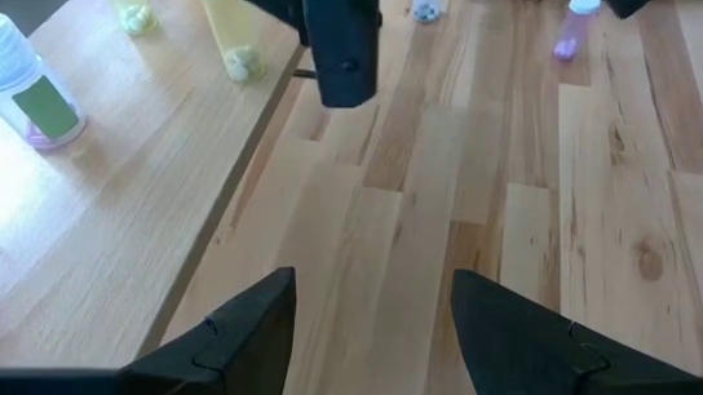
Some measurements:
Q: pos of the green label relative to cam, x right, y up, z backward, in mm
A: (-150, 57, -205)
